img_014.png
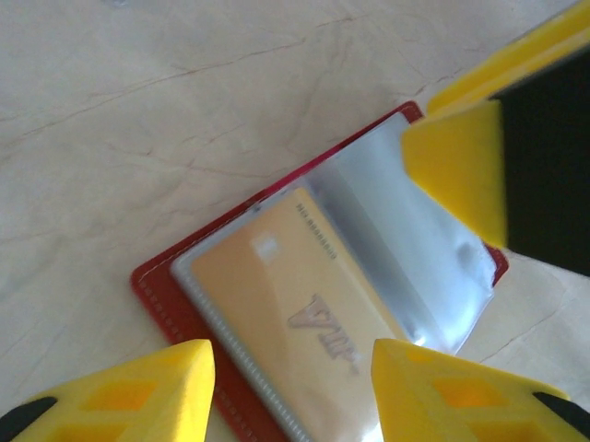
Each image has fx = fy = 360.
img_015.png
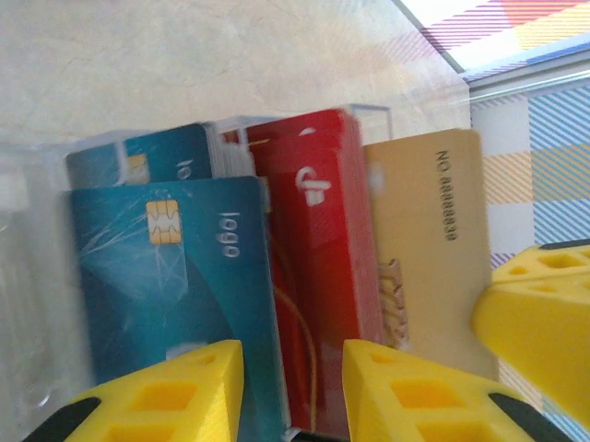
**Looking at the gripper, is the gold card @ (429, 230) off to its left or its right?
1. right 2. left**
1

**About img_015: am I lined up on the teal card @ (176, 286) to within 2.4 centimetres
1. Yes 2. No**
2

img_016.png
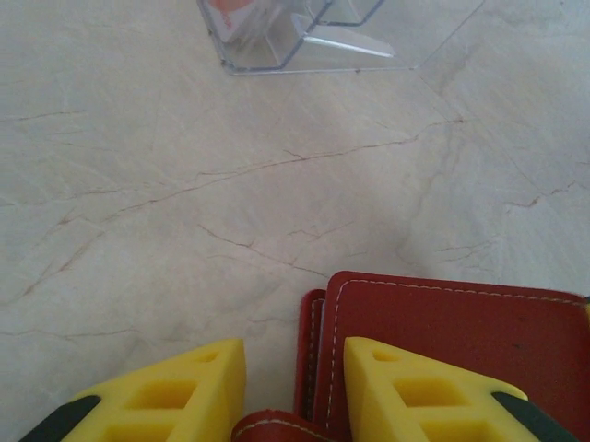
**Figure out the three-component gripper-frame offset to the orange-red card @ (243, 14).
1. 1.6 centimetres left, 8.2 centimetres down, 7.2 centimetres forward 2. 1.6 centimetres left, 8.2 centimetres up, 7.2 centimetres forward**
2

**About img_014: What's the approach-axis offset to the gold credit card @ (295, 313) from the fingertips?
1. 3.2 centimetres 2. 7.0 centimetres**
1

